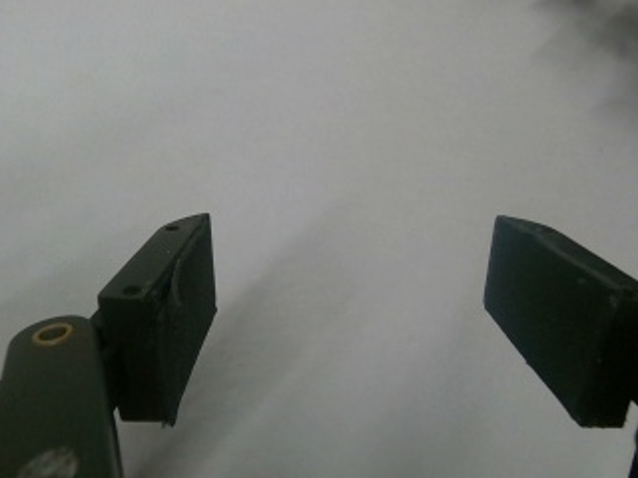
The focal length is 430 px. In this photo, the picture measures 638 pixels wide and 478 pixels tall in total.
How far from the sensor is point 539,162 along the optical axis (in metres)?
0.21

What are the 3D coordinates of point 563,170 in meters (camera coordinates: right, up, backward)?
(0.119, 0.034, -0.213)

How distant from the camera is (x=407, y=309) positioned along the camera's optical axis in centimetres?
15.3

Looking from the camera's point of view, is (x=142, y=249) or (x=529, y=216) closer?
(x=142, y=249)

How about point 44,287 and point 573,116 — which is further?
point 573,116

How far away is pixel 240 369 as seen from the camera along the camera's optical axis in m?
0.13

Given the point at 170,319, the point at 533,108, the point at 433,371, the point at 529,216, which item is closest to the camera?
the point at 170,319

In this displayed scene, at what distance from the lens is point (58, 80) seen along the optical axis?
0.15 metres

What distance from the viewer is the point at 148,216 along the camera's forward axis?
0.14m

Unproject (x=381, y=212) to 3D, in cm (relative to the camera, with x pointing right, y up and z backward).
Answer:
(2.4, 1.0, -17.0)

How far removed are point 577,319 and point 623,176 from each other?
191mm

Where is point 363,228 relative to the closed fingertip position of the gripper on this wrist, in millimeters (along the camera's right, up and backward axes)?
(10, 6, -52)

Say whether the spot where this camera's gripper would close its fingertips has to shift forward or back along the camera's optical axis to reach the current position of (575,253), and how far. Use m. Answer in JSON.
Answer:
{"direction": "back", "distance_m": 0.031}

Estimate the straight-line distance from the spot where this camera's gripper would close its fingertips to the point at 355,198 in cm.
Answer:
6.1

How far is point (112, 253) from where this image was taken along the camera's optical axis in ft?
0.43

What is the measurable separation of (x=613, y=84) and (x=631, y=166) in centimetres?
6.7

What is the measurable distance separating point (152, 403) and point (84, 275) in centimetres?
7.3

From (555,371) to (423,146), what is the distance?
13.0cm

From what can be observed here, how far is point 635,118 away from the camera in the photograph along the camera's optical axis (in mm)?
253

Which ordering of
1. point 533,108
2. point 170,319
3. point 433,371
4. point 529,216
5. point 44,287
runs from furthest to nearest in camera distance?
point 533,108, point 529,216, point 433,371, point 44,287, point 170,319

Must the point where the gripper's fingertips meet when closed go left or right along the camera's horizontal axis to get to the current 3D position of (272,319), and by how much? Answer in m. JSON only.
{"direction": "left", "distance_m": 0.022}

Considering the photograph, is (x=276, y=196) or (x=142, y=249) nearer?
(x=142, y=249)

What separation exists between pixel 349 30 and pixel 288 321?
155 millimetres

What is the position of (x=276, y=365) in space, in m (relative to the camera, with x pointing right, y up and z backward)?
(-0.013, -0.039, -0.132)

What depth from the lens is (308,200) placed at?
16.2 centimetres

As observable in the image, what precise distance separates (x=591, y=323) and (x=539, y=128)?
7.06 inches

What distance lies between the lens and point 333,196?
167 mm
